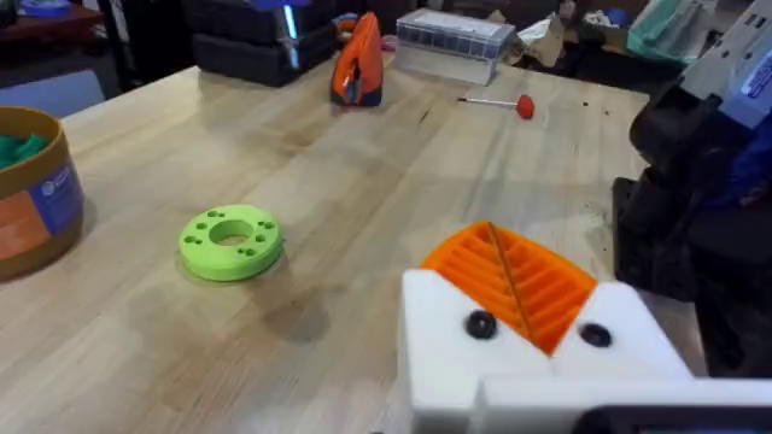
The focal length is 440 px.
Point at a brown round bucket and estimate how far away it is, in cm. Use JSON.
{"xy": [41, 193], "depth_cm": 34.2}
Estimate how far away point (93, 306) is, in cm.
34.5
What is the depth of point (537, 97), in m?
0.786
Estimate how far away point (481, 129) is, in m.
0.662
